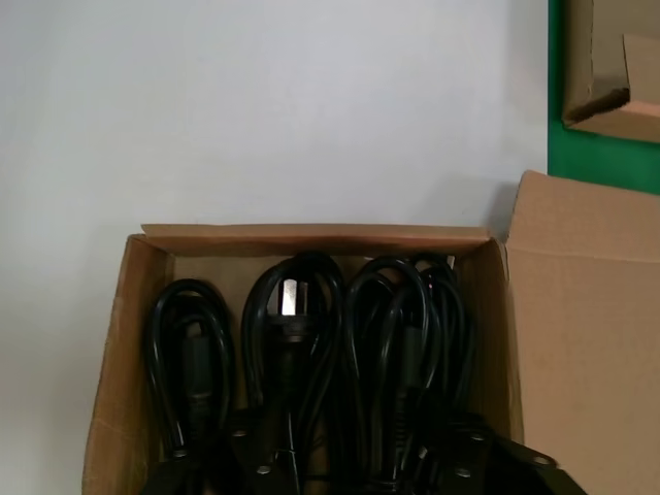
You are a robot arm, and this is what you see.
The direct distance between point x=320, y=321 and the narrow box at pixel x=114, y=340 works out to 0.098 m.
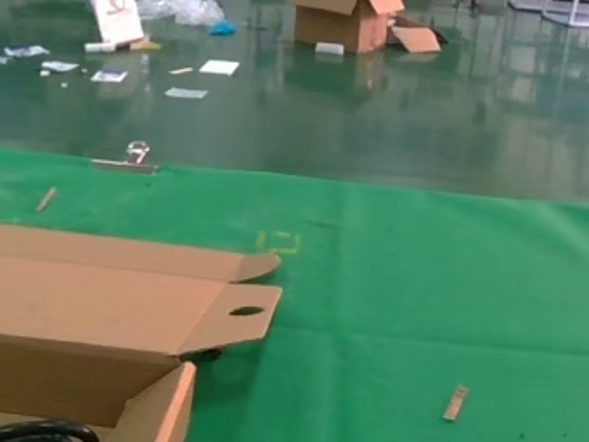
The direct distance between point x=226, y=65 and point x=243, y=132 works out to 0.916 m.
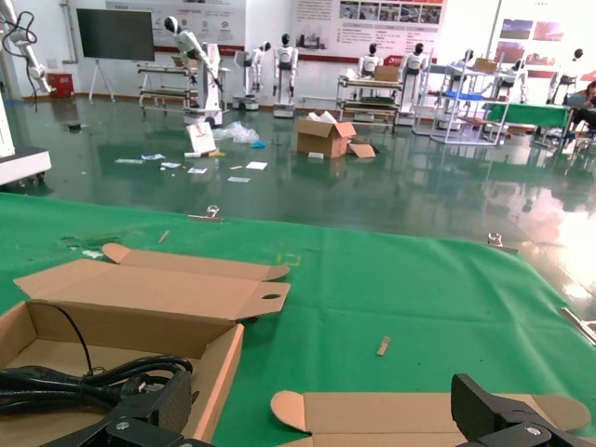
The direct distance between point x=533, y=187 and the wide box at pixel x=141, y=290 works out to 4.095 m.
